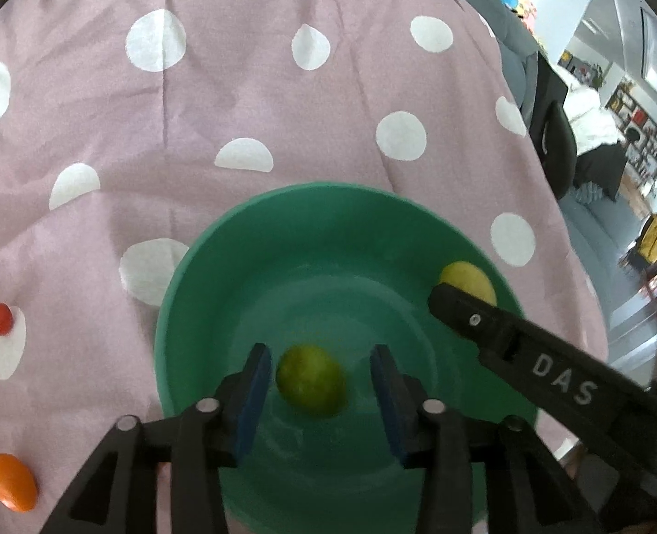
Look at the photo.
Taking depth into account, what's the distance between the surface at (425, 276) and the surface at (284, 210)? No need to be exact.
It's about 5 in.
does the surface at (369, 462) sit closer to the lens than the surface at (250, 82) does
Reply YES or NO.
YES
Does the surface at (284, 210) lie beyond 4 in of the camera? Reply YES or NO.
YES
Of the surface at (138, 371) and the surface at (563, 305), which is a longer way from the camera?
That would be the surface at (563, 305).
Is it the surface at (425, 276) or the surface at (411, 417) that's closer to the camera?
The surface at (411, 417) is nearer.
